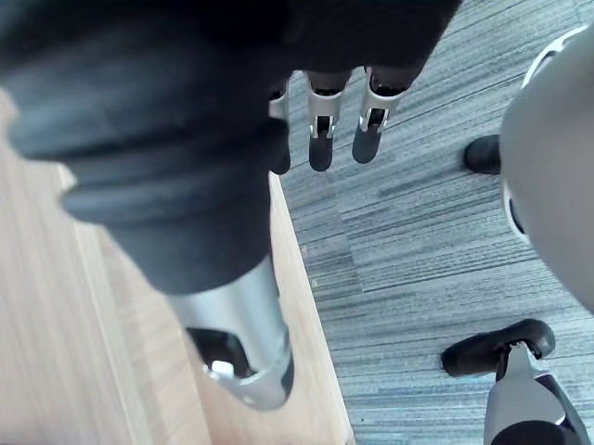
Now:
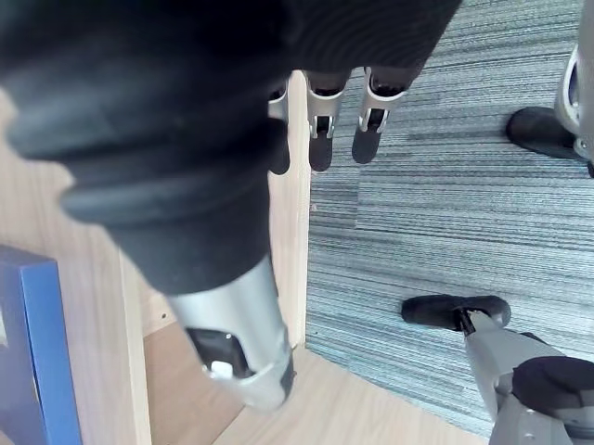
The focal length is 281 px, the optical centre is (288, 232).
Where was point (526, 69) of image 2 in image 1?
[459, 110]
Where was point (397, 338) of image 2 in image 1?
[451, 398]
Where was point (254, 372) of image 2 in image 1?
on the gripper
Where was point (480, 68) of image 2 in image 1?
[418, 121]
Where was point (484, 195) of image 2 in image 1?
[471, 225]
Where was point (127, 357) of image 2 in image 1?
out of view
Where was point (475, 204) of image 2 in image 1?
[468, 235]
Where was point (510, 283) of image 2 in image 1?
[537, 301]
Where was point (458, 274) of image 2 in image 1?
[483, 308]
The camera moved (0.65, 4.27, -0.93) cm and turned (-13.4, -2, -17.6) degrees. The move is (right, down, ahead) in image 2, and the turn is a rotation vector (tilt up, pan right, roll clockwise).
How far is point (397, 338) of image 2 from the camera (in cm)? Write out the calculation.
Same point in image 1: (451, 398)
Lens distortion: small
Without the rotation = (451, 398) rotated by (13.4, 2, 17.6) degrees = (401, 359)
Parallax in y = 359 - 338 = 21 px
Pixels from centre = 359 - 232 = 127 px
Depth = (focal length * move down - pixels from centre * move ahead) / parallax = (281 * 4.27 - 127 * (-0.93)) / 21 = (1199.87 - (-118.11)) / 21 = 1317.98 / 21 = 62.8 cm
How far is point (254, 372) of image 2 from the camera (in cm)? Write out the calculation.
Same point in image 1: it moves with the camera, so can't triangulate
Depth by eye: about 7.5 cm
